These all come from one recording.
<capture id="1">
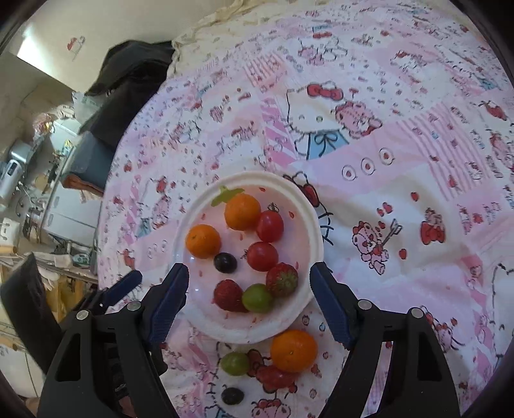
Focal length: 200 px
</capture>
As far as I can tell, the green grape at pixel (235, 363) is 6.5 inches from the camera.
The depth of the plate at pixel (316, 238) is 6.8 inches.
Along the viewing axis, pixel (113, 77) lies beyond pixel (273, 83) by 16.3 inches.
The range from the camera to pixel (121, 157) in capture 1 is 16.7 inches.
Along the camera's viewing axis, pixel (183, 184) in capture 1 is 12.5 inches out.
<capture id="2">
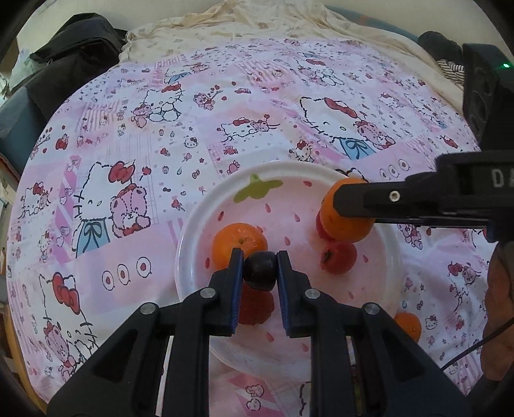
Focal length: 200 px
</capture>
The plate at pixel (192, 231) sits 6.2 inches from the camera.
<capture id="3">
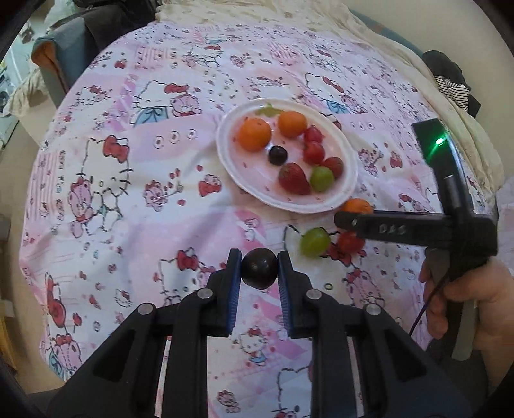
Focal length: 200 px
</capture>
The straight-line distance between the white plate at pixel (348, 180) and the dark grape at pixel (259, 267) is 7.9 inches.
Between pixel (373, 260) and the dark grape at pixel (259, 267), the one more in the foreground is the dark grape at pixel (259, 267).
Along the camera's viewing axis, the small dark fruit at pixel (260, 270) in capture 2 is 4.2 inches out.
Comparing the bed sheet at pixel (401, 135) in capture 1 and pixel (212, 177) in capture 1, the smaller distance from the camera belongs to the bed sheet at pixel (401, 135) in capture 1.
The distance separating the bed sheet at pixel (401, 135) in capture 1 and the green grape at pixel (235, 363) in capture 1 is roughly 11.5 inches.
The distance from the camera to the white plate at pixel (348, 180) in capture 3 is 9.8 inches.
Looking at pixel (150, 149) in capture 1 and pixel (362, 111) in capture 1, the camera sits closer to pixel (362, 111) in capture 1.
